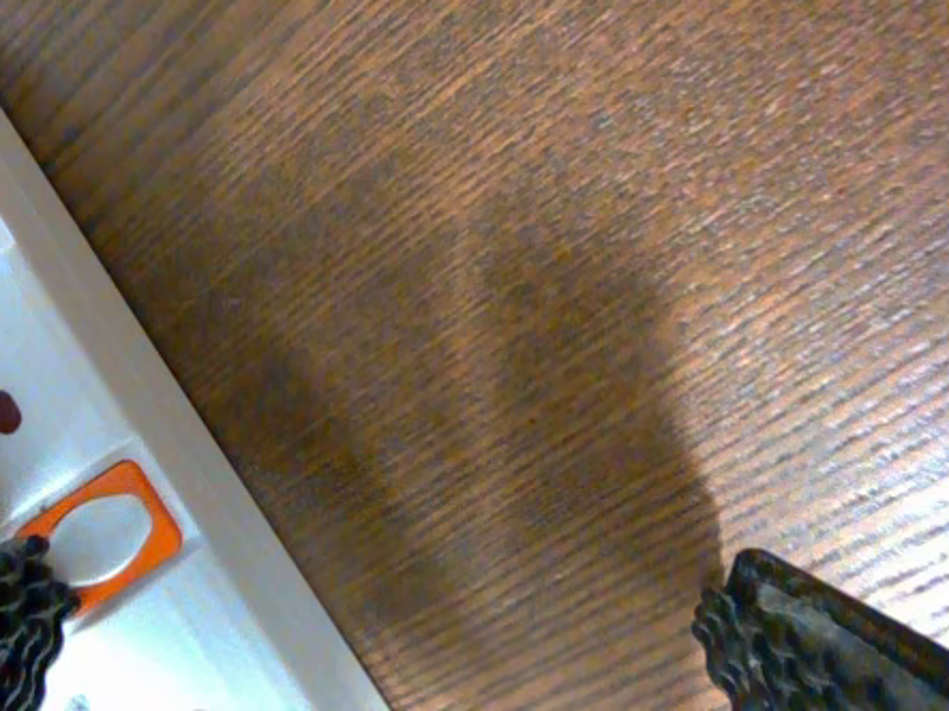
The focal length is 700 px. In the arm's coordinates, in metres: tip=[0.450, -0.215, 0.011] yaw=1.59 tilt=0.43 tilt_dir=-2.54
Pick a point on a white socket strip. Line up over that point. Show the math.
White socket strip: at (215, 637)
Spot straight below the gripper: (419, 530)
Gap right in the picture ≈ -0.025 m
Gap up in the picture ≈ -0.010 m
Picture right, in the arm's axes = (cos(yaw), sin(yaw)) = (cos(1.59), sin(1.59)) = (-0.019, 1.000)
Picture up, in the arm's axes = (-sin(yaw), cos(yaw)) = (-1.000, -0.019)
Move = gap right · picture right + gap up · picture up = -0.025 · (-0.019, 1.000) + (-0.010) · (-1.000, -0.019) = (0.010, -0.025) m
New position = tip + move = (0.450, -0.215) + (0.010, -0.025) = (0.460, -0.240) m
Length of the move = √(0.010² + (-0.025)²) = 0.027 m
Lined up already (within 0.02 m)? 0.027 ≥ 0.02, so no
